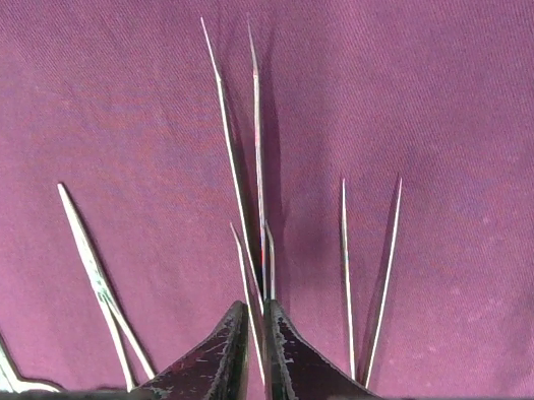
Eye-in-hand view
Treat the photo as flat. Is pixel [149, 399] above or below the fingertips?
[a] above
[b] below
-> [b]
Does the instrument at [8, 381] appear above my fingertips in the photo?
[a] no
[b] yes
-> [a]
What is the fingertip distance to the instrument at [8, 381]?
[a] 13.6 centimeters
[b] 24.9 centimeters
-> [a]
